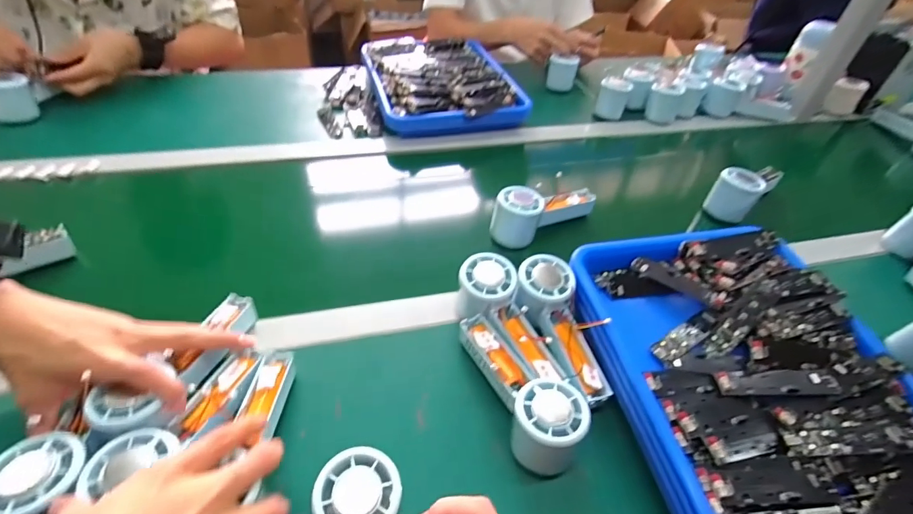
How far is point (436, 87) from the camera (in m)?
0.790
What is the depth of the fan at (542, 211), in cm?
57.4
